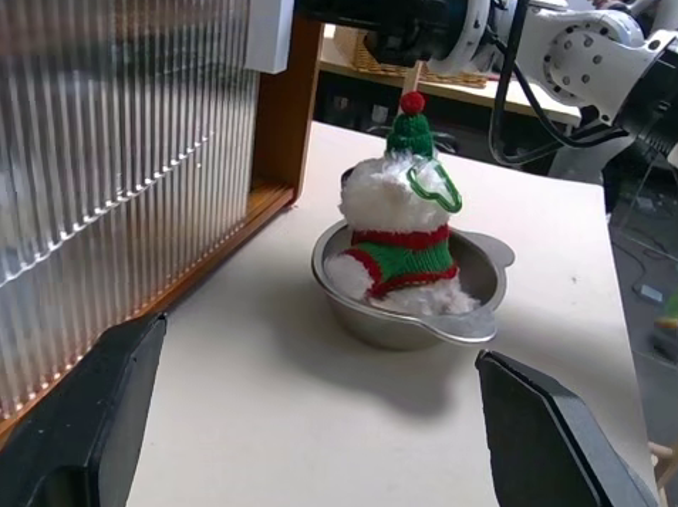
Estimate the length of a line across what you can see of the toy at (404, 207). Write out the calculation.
Actual span ≈ 6.7 cm
Edges: (344, 217), (460, 199)
Apparent span = √((460 − 344)² + (217 − 199)²) = 117 px
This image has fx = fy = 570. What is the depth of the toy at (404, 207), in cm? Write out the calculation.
Distance from the camera = focal length × actual span ÷ apparent span = 570 × 6.7 ÷ 117 = 32.6 cm
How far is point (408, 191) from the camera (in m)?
0.309
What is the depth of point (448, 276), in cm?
34.1
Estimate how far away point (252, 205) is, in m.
0.426
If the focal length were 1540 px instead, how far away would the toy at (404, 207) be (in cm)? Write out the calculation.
Distance from the camera = focal length × actual span ÷ apparent span = 1540 × 6.7 ÷ 117 = 88.2 cm
